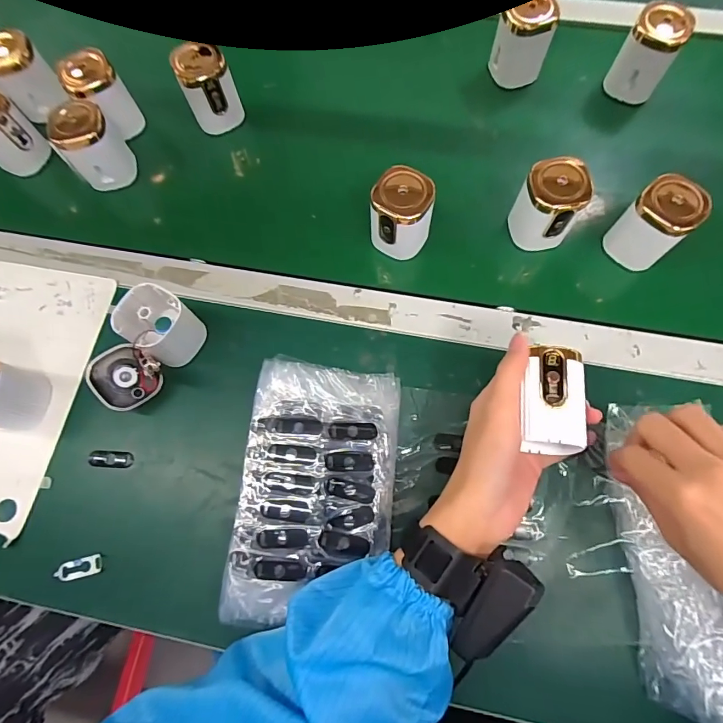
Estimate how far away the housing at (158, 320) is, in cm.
40.4
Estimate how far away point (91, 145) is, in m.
0.442
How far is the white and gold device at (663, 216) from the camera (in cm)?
41.9
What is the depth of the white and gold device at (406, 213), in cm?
42.6
